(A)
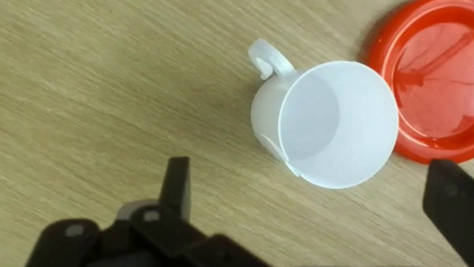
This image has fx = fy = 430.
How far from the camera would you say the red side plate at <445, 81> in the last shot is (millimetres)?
The depth is 339 millimeters.

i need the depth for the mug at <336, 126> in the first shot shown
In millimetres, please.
The depth is 315 millimeters.

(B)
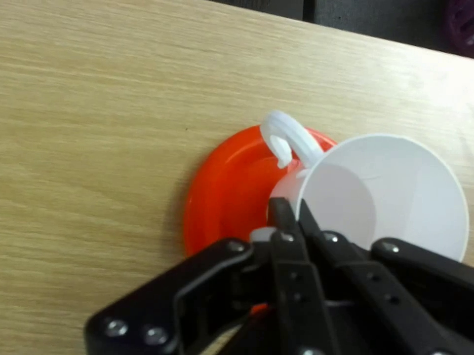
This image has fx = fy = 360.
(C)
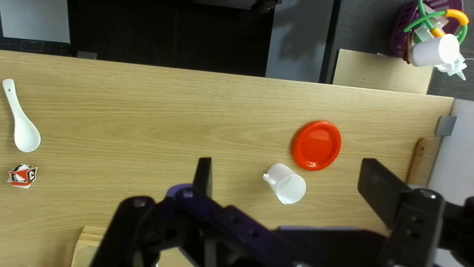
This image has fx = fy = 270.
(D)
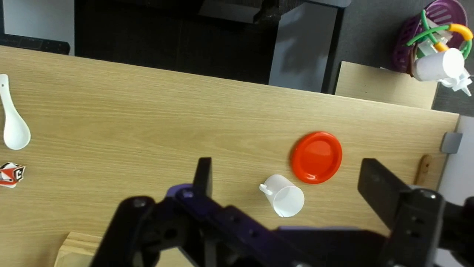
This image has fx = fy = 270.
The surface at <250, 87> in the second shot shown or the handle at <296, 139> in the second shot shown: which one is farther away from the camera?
Probably the surface at <250, 87> in the second shot shown.

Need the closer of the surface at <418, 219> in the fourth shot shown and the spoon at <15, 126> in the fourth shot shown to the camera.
The surface at <418, 219> in the fourth shot shown, by the look of it.

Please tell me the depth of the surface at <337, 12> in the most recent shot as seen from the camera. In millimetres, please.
I'd say 801 millimeters.

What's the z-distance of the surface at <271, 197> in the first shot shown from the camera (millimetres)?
It's 327 millimeters away.

